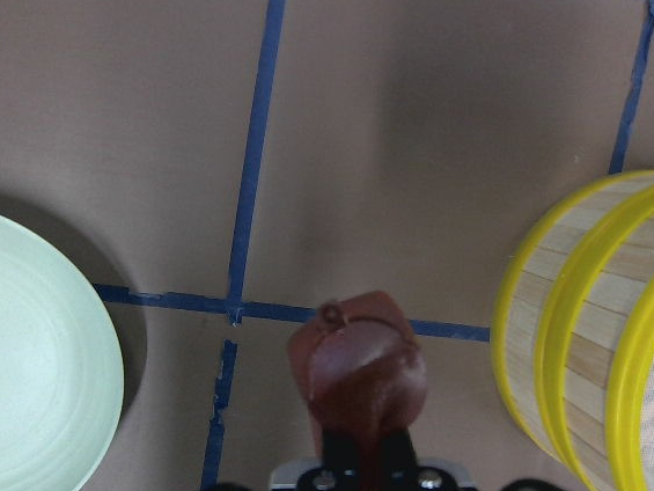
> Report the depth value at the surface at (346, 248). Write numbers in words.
Thirty-five centimetres.
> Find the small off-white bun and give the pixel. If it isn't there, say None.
None
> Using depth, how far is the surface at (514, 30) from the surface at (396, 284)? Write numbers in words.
Eighteen centimetres.
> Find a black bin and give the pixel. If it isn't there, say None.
None
